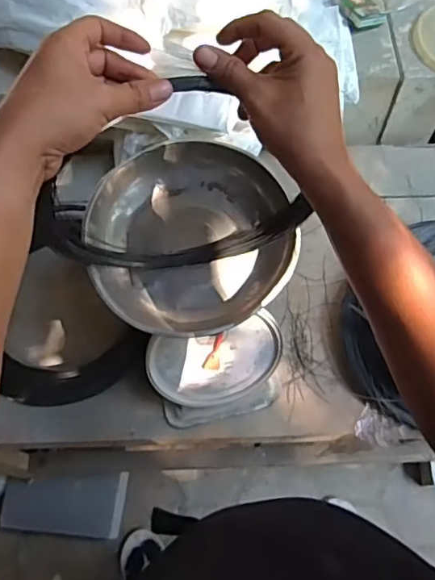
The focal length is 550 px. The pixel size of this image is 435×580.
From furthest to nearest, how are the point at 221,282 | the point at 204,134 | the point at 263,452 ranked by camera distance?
the point at 263,452, the point at 204,134, the point at 221,282

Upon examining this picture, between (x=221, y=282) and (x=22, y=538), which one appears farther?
(x=22, y=538)

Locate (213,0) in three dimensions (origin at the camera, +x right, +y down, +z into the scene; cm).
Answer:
(-0.6, -44.4, 80.4)

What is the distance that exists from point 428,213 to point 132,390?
58.0 centimetres

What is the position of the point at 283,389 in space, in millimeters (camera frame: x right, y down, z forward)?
(102, 147, 861)

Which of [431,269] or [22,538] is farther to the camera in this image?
[22,538]

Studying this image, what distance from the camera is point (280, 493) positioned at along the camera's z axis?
4.874ft

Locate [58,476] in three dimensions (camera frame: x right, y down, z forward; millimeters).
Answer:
(-375, 435, 1395)

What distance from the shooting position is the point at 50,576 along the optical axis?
1.439 m

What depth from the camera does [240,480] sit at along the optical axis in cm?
150.8

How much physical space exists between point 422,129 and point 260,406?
0.615m

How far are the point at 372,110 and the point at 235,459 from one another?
785 millimetres

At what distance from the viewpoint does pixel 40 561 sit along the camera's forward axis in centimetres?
144.5

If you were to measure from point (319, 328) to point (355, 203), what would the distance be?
0.531 m

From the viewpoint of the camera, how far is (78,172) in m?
1.007

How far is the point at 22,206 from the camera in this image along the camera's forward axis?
0.367 meters

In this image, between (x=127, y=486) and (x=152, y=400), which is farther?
(x=127, y=486)

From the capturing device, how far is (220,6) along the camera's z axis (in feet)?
2.619

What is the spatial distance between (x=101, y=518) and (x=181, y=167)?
3.345 ft

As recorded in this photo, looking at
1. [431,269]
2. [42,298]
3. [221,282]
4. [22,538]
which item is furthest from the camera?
[22,538]

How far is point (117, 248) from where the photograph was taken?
25.64 inches

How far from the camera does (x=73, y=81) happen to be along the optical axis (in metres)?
0.373

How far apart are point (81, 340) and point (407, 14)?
2.701 ft
